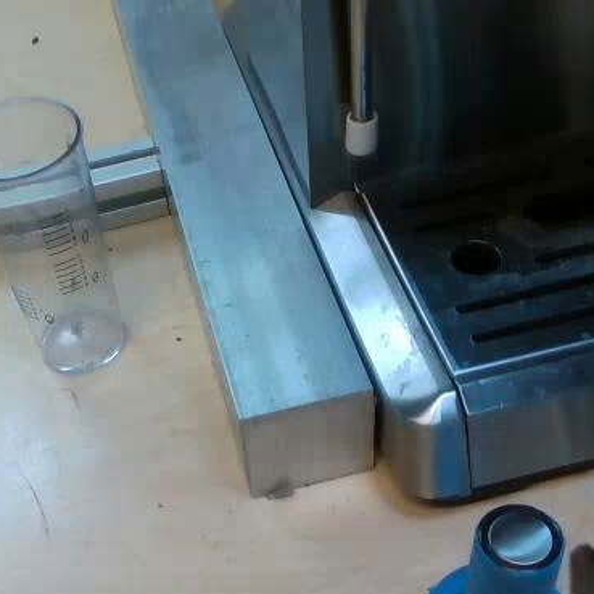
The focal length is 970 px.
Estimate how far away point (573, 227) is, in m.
0.385
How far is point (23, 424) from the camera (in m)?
0.431
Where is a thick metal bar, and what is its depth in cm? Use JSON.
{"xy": [297, 382], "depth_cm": 36.0}
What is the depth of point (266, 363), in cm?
36.7
